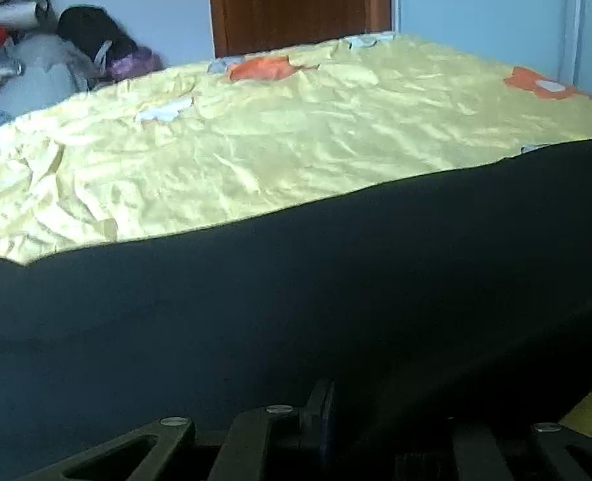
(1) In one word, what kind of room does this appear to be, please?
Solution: Bedroom
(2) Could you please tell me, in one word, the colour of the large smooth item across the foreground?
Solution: Black
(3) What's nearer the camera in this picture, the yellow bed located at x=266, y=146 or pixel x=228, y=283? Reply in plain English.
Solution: Closer: pixel x=228, y=283
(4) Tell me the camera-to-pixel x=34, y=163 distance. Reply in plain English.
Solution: Looks like 16.4 inches.
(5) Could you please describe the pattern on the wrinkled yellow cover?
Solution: It has scattered orange and pale flower-like shapes on it.
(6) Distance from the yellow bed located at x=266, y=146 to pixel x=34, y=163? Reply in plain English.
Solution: roughly 9.4 inches
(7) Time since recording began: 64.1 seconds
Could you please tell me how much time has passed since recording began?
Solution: 64.1 seconds
